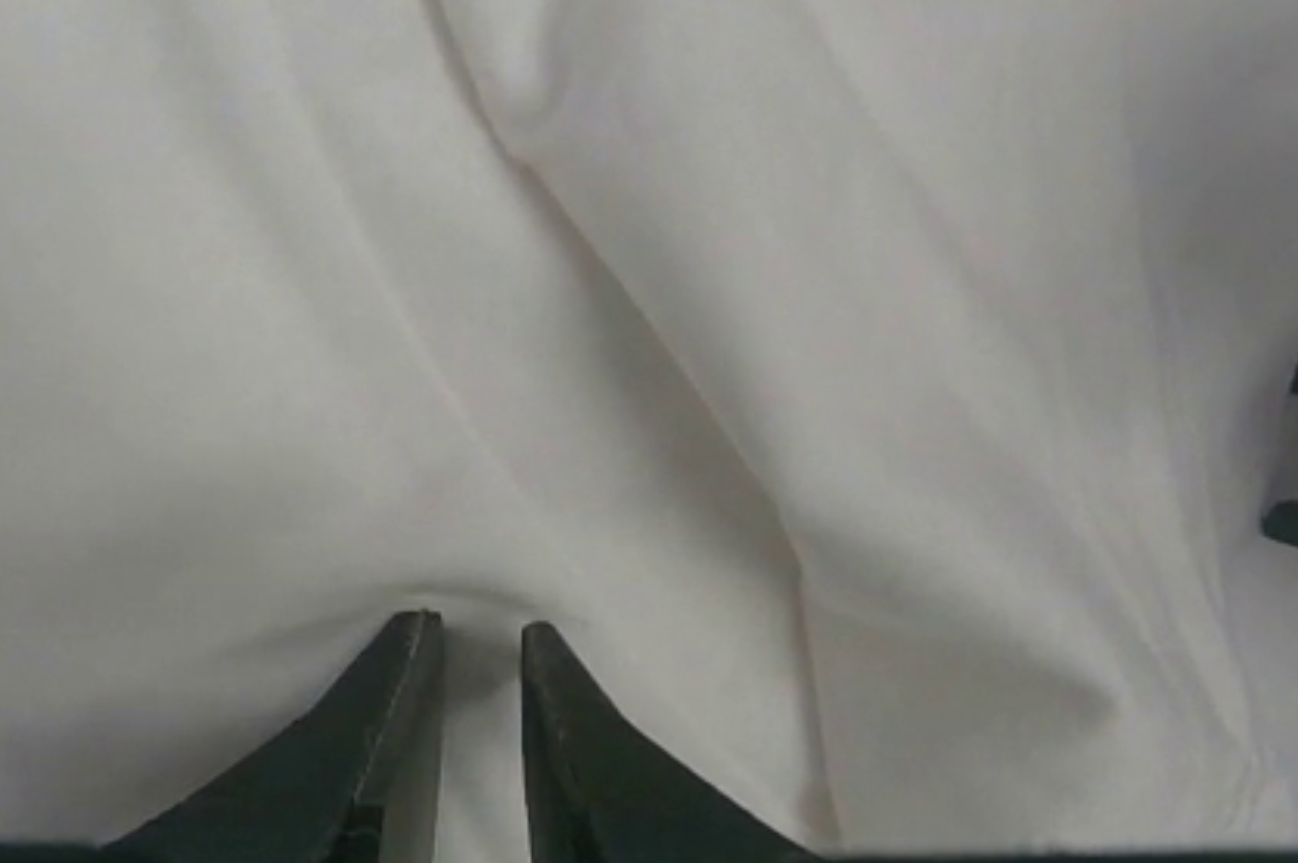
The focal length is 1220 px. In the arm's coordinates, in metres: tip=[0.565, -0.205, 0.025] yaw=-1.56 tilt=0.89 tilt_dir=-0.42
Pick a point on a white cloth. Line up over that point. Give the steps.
White cloth: pixel (144, 218)
Spot straight below the gripper: (462, 639)
Gap right in the image ≈ -0.037 m
Gap up in the image ≈ 0.049 m
Image right, in the arm's axes = (cos(yaw), sin(yaw)) = (cos(-1.56), sin(-1.56)) = (0.011, -1.000)
Image up, in the arm's axes = (-sin(yaw), cos(yaw)) = (1.000, 0.011)
Move = gap right * image right + gap up * image up = -0.037 * (0.011, -1.000) + 0.049 * (1.000, 0.011) = (0.049, 0.038) m
New position = tip + move = (0.565, -0.205) + (0.049, 0.038) = (0.614, -0.167) m
Length of the move = sqrt(0.049^2 + 0.038^2) = 0.062 m
Lined up already (within 0.02 m)? 0.062 >= 0.02, so no
